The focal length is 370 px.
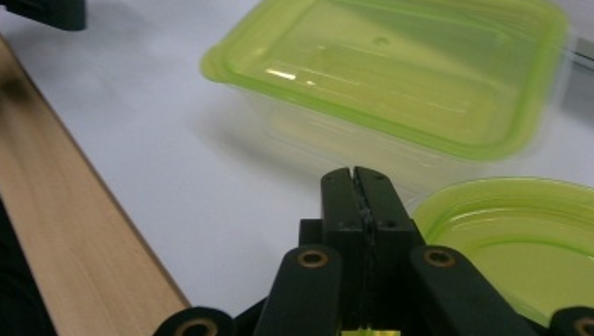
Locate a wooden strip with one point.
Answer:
(63, 229)

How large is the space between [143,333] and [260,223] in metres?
0.07

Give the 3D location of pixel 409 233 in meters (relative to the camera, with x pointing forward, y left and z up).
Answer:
(0.076, -0.024, -0.014)

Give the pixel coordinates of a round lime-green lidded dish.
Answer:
(572, 246)

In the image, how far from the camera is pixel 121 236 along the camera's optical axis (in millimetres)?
200

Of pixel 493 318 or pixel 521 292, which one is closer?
pixel 493 318

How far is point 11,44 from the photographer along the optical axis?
0.32 metres

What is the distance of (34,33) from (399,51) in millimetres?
304

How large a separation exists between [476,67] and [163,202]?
0.20 metres

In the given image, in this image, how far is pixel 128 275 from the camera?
18.6cm

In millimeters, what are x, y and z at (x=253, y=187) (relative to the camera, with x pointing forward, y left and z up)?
(203, 23, -11)

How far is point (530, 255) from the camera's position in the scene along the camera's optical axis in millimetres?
150

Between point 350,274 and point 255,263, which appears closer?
point 350,274

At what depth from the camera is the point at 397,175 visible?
0.625 ft

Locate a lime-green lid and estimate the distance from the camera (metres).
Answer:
(403, 68), 0.231 metres

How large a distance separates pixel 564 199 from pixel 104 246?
0.726 ft

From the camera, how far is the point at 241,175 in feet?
0.69

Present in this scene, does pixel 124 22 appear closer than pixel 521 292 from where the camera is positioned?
No

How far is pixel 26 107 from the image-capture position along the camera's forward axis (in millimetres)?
276

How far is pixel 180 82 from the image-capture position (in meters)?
0.26
